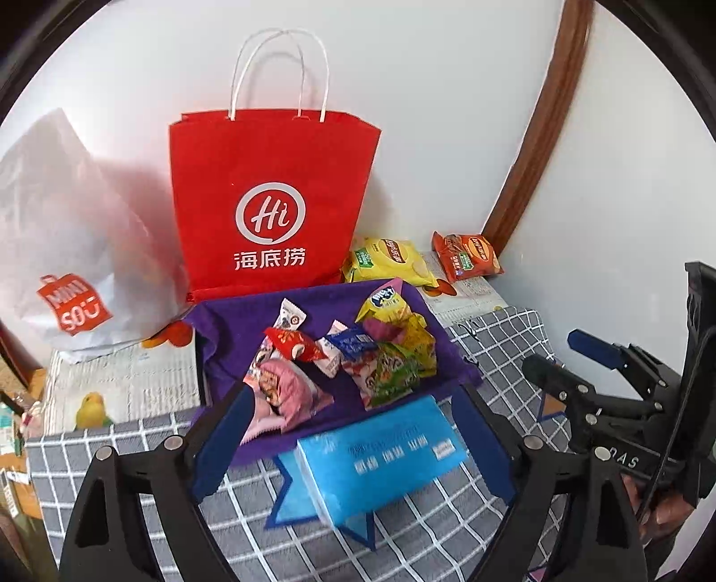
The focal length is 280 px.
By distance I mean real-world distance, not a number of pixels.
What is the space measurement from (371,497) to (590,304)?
61.0cm

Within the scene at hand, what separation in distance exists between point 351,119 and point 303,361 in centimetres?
32.5

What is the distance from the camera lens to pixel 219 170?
0.766 feet

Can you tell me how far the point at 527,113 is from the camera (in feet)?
1.348

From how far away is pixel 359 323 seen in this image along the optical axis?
0.387 metres

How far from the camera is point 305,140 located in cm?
24.5

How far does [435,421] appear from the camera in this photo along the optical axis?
263 mm

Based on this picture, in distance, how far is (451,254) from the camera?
562 mm

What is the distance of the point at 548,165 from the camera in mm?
467

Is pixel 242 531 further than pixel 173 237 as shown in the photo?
No

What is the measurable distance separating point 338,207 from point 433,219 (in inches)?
12.78

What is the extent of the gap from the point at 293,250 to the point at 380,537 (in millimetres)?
359

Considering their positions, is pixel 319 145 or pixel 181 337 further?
pixel 181 337

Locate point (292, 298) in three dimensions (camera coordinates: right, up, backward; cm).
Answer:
(-8.7, 1.8, -39.1)

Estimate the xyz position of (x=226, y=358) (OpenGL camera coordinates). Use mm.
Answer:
(-161, -60, -321)

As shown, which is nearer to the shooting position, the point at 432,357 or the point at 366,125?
the point at 366,125

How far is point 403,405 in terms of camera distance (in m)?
0.273

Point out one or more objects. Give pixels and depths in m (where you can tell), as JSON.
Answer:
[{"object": "little blue packet", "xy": [354, 342], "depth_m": 0.336}, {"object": "red packet", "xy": [293, 345], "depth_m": 0.298}, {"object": "purple towel", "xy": [232, 331], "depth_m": 0.353}, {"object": "white plastic bag", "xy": [67, 232]}, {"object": "blue tissue pack", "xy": [381, 460], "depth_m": 0.223}, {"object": "pink packet", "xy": [291, 394], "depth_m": 0.263}]
